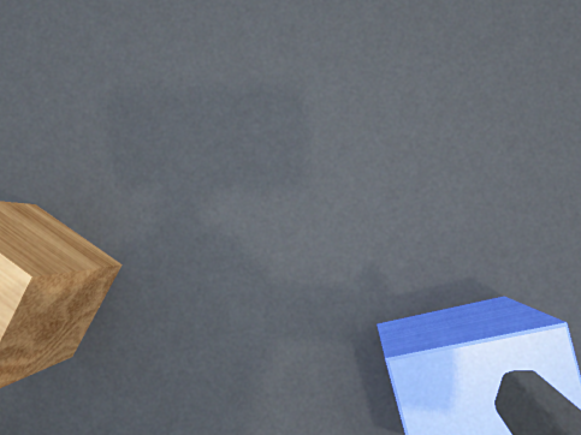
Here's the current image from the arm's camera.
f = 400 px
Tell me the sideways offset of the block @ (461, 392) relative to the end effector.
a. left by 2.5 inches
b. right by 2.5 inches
b
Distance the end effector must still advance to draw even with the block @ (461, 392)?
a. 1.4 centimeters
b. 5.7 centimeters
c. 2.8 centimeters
c
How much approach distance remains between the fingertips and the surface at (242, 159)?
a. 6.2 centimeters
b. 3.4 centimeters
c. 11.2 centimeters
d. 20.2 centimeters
c
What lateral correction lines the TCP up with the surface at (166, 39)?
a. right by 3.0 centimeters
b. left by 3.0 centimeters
b
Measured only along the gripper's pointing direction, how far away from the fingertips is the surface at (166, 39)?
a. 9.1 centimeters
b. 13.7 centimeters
b
